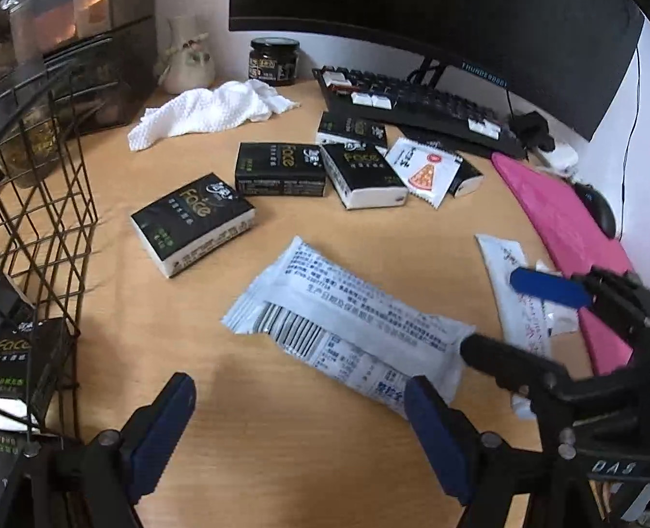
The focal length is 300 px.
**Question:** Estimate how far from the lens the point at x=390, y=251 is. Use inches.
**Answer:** 7.6 in

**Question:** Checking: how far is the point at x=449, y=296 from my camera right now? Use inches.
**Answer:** 7.1 in

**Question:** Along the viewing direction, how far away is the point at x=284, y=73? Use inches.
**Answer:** 13.2 in

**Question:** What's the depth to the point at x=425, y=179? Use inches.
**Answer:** 9.2 in

